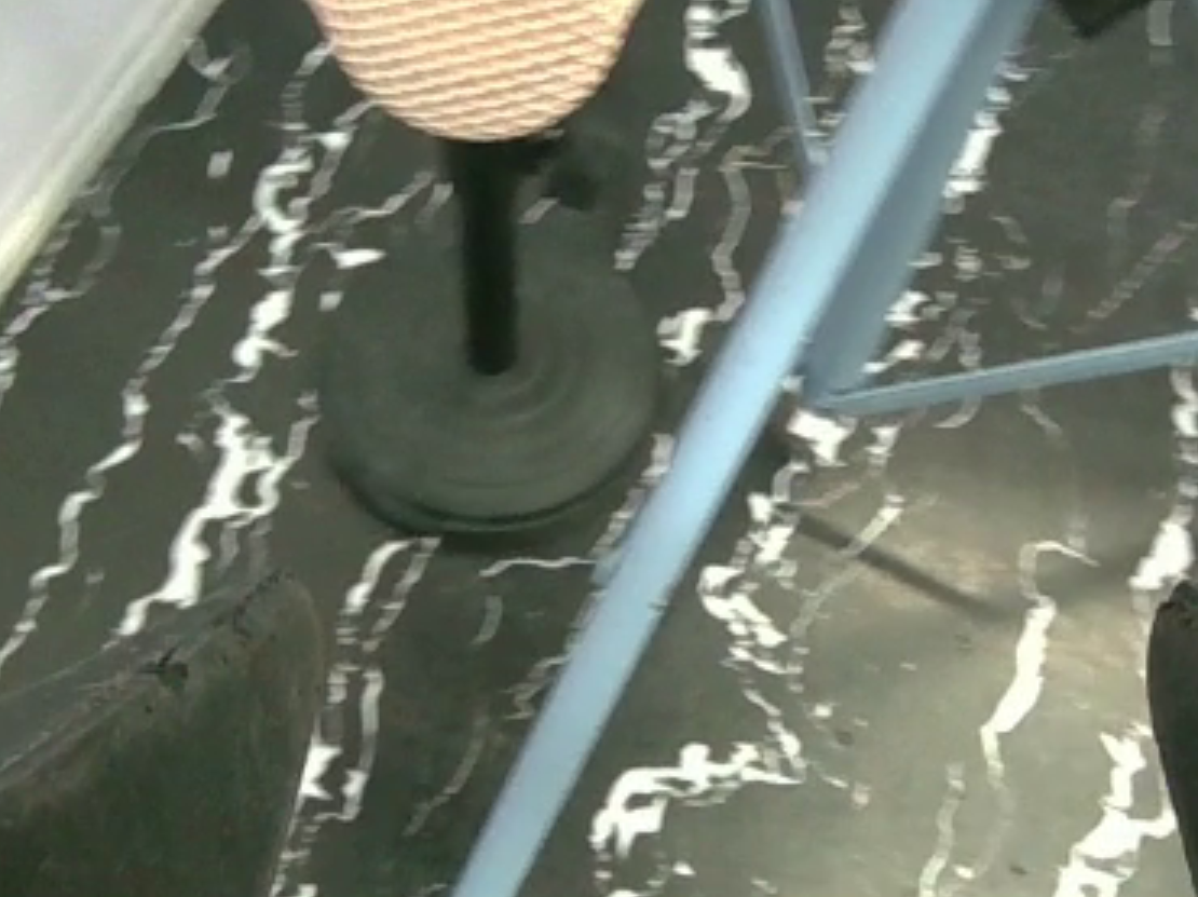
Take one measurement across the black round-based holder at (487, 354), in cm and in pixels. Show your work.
Actual size ≈ 10.6 cm
Edges: (328, 336), (655, 336)
Size in the image = 655 - 328 = 327 px
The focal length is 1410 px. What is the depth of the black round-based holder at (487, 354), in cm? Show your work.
Distance from the camera = focal length × actual size / size in the image = 1410 × 10.6 / 327 = 45.7 cm
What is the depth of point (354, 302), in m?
0.46
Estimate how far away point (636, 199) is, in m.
0.49
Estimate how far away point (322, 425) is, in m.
0.44
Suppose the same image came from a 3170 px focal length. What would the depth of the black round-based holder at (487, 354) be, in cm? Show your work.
Distance from the camera = focal length × actual size / size in the image = 3170 × 10.6 / 327 = 102.8 cm
